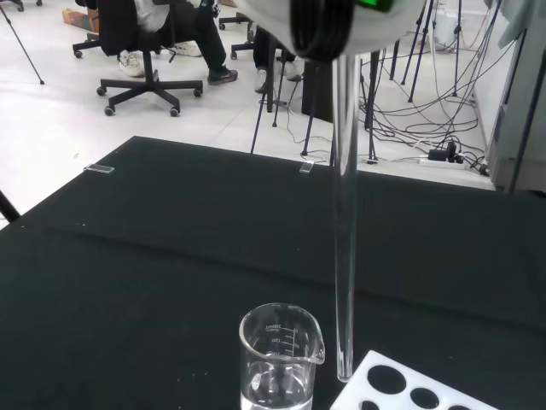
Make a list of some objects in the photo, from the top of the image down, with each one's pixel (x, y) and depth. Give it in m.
- cardboard box: [90, 22], 4.761 m
- black office chair: [92, 41], 4.170 m
- black office chair: [148, 43], 2.843 m
- black office chair: [248, 45], 4.259 m
- black tripod: [530, 120], 2.205 m
- black tripod: [368, 125], 3.010 m
- white power strip: [426, 162], 2.731 m
- black tripod: [7, 209], 0.747 m
- glass beaker: [282, 343], 0.473 m

